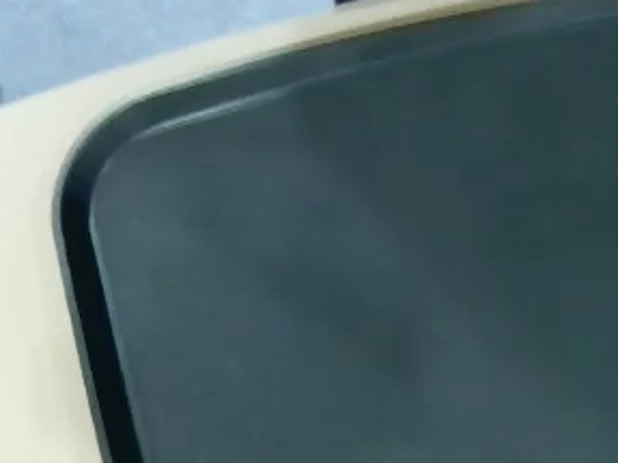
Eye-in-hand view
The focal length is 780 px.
Tell me if the point at column 412, row 138 is nearer to the camera than 150 mm. (yes/no)
no
Depth to the point at column 220, row 222, please.
about 341 mm
Please compare the point at column 556, row 115 and the point at column 367, row 455 and say which is nearer to the camera.
the point at column 367, row 455
What depth would a depth sensor at the camera report for the point at column 444, row 134?
about 354 mm
At what distance from the camera does the point at column 61, row 164 appear?
about 341 mm
